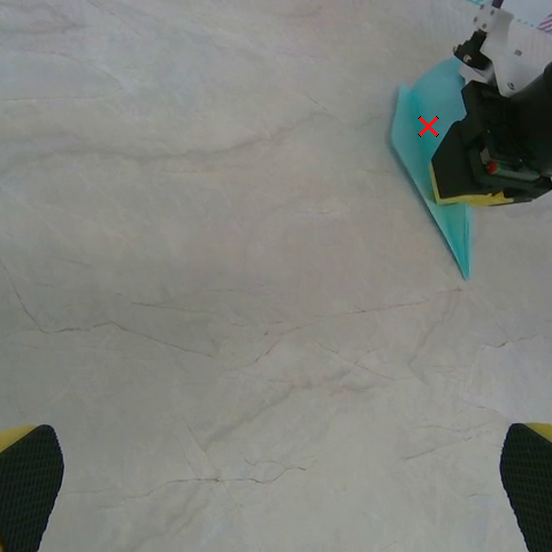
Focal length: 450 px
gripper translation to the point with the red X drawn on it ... right: 5.3 inches / up: 0.7 inches / forward: 13.7 inches
